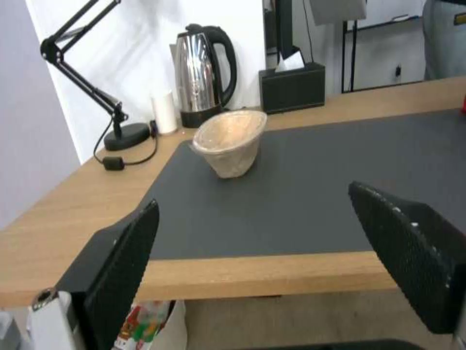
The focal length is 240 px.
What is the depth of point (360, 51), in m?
2.602
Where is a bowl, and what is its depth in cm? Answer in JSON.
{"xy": [230, 127], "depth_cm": 56.5}
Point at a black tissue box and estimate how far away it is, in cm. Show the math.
Pixel: (296, 89)
Edge pixels: (260, 93), (324, 83)
Span in pixels = sqrt((324 - 260)**2 + (93 - 83)**2) = 65 px
Actual span ~ 20.3 cm
Distance = focal length * actual span / span in pixels = 240 * 20.3 / 65 = 75.0 cm
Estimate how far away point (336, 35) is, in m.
2.548
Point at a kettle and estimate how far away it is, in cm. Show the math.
Pixel: (203, 97)
Edge pixels: (175, 76), (236, 76)
Span in pixels = 236 - 175 = 61 px
Actual span ~ 20.0 cm
Distance = focal length * actual span / span in pixels = 240 * 20.0 / 61 = 78.7 cm
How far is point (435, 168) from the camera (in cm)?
38.4
